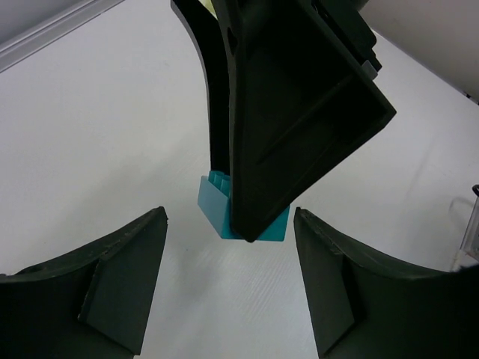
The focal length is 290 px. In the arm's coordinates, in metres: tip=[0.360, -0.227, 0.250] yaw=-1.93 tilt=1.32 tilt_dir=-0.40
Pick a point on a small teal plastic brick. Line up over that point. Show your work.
Small teal plastic brick: at (213, 197)
Going straight down, the gripper lands at: (229, 216)
Offset right in the image ≈ -0.008 m
Offset up in the image ≈ 0.009 m
Image right, in the arm's axes = (cos(yaw), sin(yaw)) = (cos(-1.93), sin(-1.93)) = (-0.352, -0.936)
Image up, in the arm's axes = (-sin(yaw), cos(yaw)) = (0.936, -0.352)
Move = offset right * image right + offset up * image up = -0.008 * (-0.352, -0.936) + 0.009 * (0.936, -0.352) = (0.011, 0.004) m
New position = tip + move = (0.360, -0.227) + (0.011, 0.004) = (0.371, -0.223) m
Distance to move = sqrt(0.011^2 + 0.004^2) = 0.012 m
Already lined up (within 0.02 m)? 0.012 < 0.02, so yes
